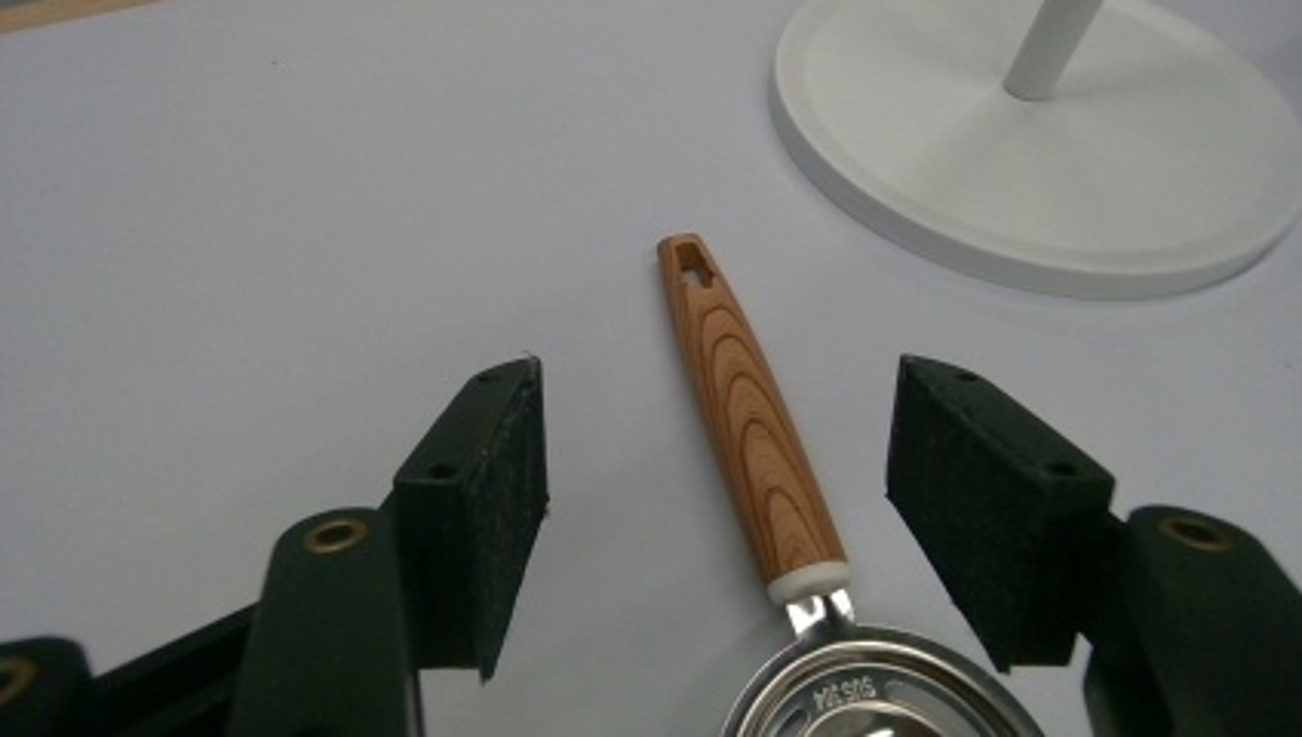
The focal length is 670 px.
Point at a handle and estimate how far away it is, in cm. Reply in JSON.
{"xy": [763, 459], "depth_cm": 16.8}
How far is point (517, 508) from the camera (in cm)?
8.7
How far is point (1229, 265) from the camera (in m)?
0.227
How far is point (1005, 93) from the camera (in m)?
0.277
